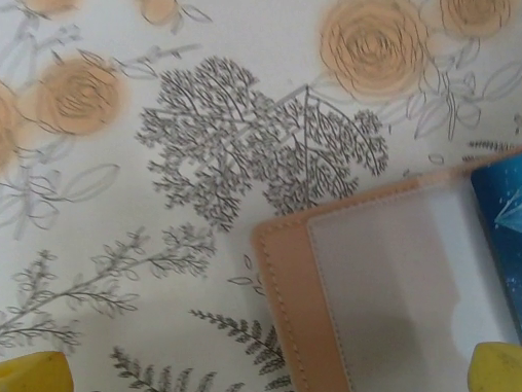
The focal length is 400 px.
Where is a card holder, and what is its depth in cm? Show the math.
Pixel: (384, 287)
Edge pixels: (289, 362), (508, 309)
Size in the image = sqrt((508 - 289)**2 + (362 - 309)**2) = 225 px
True size ~ 7.8 cm
Depth = focal length * true size / size in the image = 400 * 7.8 / 225 = 13.9 cm
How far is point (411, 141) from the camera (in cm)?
14.1
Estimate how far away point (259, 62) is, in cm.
14.2
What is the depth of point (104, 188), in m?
0.136
